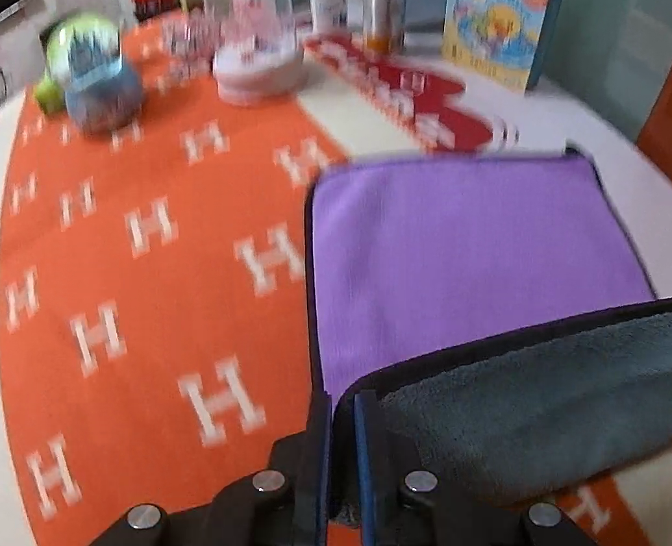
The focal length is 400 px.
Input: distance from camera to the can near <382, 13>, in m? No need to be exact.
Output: The can near <382, 13> sits about 0.41 m away.
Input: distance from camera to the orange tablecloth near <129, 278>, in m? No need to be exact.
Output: The orange tablecloth near <129, 278> sits about 0.29 m away.
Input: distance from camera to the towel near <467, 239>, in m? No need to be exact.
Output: The towel near <467, 239> sits about 0.29 m away.
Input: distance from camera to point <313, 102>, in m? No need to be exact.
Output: Point <313, 102> sits about 0.41 m away.
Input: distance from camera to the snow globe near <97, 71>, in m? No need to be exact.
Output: The snow globe near <97, 71> sits about 0.37 m away.
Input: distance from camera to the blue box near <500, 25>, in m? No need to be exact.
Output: The blue box near <500, 25> sits about 0.38 m away.
